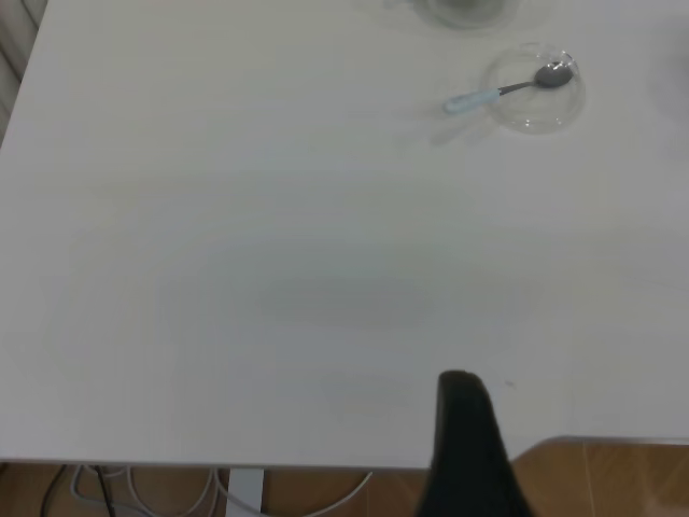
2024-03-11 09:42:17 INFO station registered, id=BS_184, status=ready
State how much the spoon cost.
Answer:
Can't tell from the photo.
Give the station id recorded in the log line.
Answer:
BS_184
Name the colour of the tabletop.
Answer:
The tabletop is white.
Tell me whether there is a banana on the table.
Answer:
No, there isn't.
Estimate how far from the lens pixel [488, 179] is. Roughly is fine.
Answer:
around 547 mm
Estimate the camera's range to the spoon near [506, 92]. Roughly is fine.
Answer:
around 585 mm
